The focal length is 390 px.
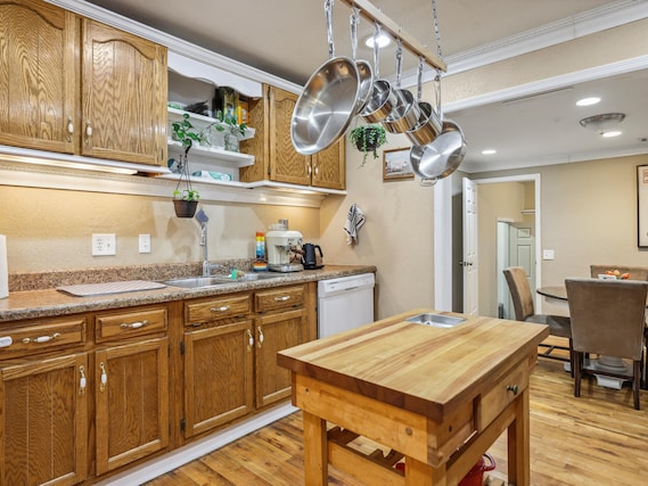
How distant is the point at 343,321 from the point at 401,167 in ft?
4.35

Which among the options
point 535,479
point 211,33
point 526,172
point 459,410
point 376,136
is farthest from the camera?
point 526,172

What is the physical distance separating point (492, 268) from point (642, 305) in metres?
3.22

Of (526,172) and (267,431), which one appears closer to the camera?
(267,431)

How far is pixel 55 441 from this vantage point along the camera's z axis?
5.33 feet

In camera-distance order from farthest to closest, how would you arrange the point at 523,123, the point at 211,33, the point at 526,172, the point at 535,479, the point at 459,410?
1. the point at 526,172
2. the point at 523,123
3. the point at 211,33
4. the point at 535,479
5. the point at 459,410

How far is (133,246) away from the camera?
2.48 meters

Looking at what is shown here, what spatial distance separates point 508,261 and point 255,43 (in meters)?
5.35

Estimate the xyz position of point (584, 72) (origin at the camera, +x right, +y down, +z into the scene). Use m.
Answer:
(1.55, -1.02, 2.32)

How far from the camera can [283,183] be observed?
9.61 ft

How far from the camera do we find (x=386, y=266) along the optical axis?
3295 mm

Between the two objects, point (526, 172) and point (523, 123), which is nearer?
point (523, 123)

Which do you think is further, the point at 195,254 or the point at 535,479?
the point at 195,254

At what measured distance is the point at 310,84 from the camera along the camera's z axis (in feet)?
4.36

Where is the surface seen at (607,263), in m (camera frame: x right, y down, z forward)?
(3.52, 0.25, 4.84)

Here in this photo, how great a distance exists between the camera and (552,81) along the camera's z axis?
2426 mm

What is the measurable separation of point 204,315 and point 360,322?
4.68 ft

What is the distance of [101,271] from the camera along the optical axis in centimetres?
230

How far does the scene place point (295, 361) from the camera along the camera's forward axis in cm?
123

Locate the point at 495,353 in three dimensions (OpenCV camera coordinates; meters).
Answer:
(0.56, 0.36, 1.27)

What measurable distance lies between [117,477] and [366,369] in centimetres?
153

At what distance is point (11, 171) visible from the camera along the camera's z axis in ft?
6.48

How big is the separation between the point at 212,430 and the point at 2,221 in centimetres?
157
